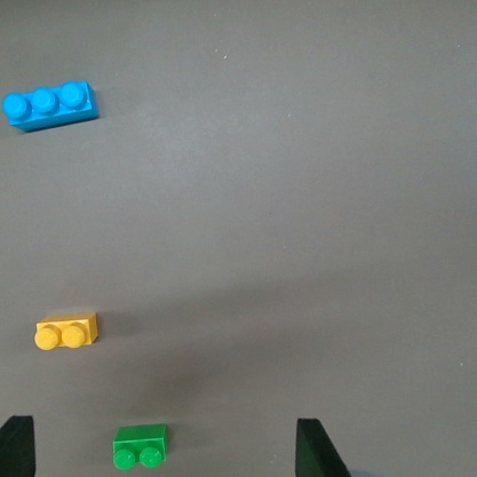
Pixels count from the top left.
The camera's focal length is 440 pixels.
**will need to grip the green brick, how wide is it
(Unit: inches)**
2.6

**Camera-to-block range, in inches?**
19.9

